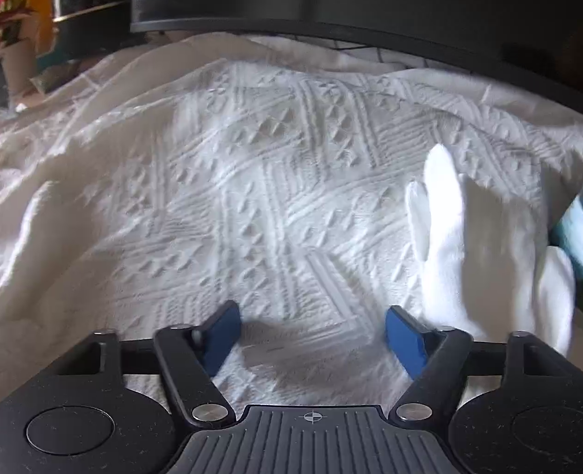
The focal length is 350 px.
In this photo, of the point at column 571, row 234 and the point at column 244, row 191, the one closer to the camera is the point at column 571, row 234.
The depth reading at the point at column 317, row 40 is 0.321 m.
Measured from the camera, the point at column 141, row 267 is 0.174 m away.
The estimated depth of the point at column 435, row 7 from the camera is 0.230 m.
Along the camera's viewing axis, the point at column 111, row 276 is 0.168 m out.
